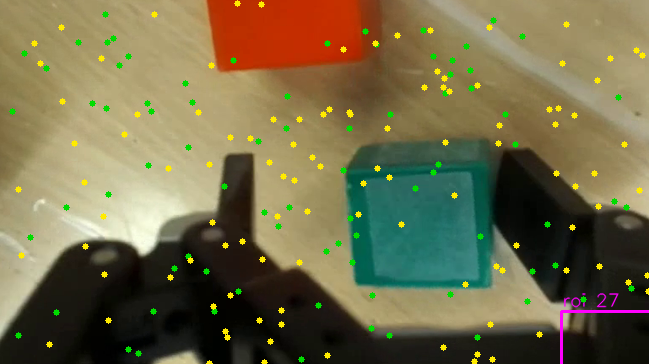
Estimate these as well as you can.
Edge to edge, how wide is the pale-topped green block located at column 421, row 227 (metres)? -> 0.036 meters.
